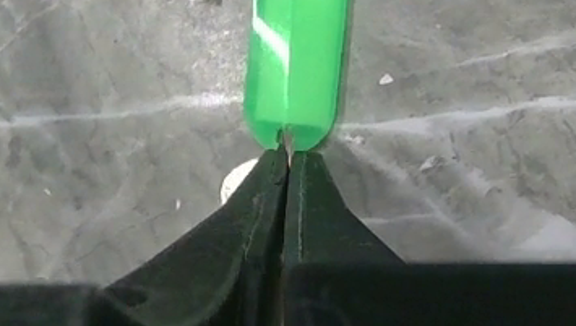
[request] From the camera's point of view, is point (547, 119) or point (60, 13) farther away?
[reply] point (60, 13)
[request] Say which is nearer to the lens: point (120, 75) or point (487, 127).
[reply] point (487, 127)
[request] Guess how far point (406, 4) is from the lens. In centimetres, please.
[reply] 14.8
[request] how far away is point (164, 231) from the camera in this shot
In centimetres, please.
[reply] 17.2
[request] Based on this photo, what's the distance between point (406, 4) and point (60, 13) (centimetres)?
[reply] 9.2
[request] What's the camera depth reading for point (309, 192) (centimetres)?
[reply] 11.6
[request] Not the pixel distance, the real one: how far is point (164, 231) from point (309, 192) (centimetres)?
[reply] 6.5
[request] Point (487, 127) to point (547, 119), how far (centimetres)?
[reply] 1.2
